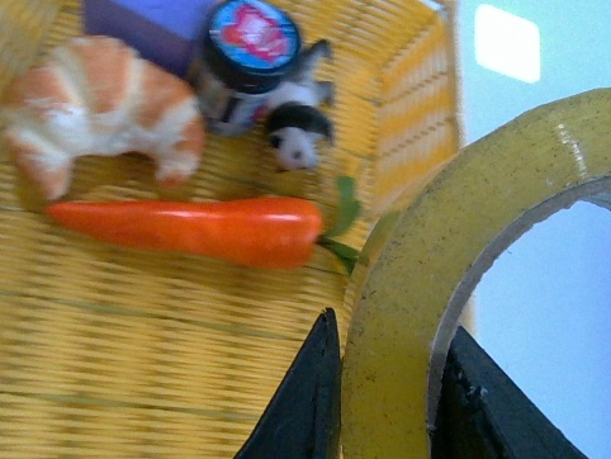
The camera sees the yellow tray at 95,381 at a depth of 10.1 in.
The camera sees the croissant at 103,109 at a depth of 10.1 in.
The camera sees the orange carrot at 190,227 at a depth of 10.6 in.
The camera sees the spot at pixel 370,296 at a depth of 3.3 in.
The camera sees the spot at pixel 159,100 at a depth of 10.6 in.
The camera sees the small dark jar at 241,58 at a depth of 9.7 in.
